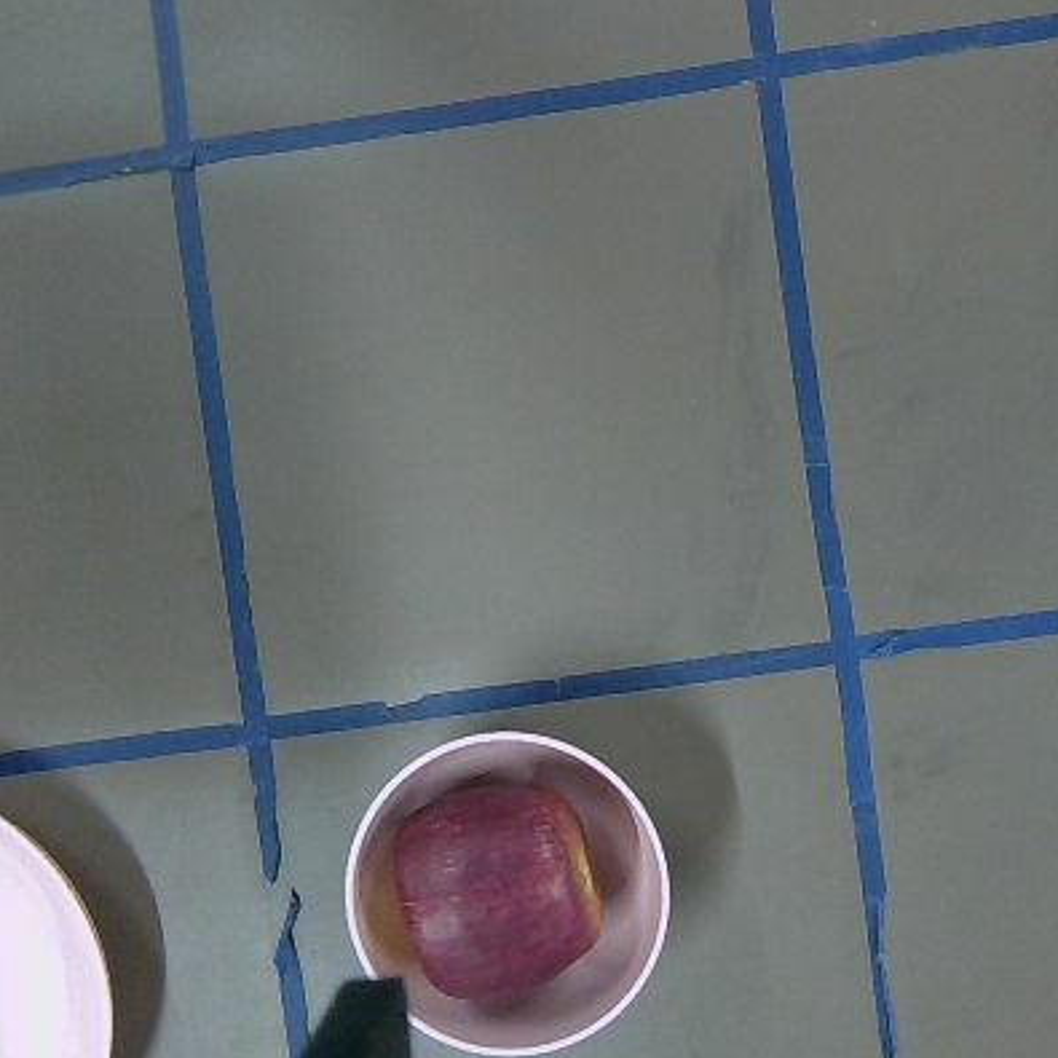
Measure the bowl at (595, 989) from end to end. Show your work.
Physical size ≈ 12.3 cm
Opposite edges: (507, 732), (507, 1056)
Size in the image = 1056 - 732 = 324 px
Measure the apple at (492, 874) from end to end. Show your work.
Physical size ≈ 8.2 cm
Opposite edges: (471, 783), (521, 992)
Size in the image = sqrt((521 - 471)^2 + (992 - 783)^2) = 215 px
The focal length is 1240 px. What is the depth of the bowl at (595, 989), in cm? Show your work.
Distance = focal length * physical size / size in the image = 1240 * 12.3 / 324 = 47.1 cm
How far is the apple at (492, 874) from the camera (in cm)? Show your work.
Distance = focal length * physical size / size in the image = 1240 * 8.2 / 215 = 47.3 cm
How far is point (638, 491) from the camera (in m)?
0.503
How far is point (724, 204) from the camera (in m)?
0.498
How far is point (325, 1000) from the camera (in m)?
0.516
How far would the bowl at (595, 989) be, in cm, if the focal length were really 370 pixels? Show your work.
Distance = focal length * physical size / size in the image = 370 * 12.3 / 324 = 14.0 cm
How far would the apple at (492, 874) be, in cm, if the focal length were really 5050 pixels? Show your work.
Distance = focal length * physical size / size in the image = 5050 * 8.2 / 215 = 192.6 cm
